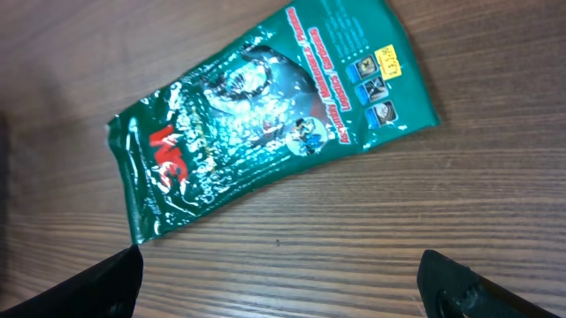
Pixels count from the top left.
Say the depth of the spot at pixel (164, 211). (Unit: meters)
0.271 meters

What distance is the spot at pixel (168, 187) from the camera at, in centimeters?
26.9 centimeters

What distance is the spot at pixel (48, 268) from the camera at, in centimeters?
36.4 centimeters

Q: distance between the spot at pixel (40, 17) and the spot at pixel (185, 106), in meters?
0.334 meters

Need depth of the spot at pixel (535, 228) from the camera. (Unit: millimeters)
167 millimeters

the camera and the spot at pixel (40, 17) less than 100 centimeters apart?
Yes

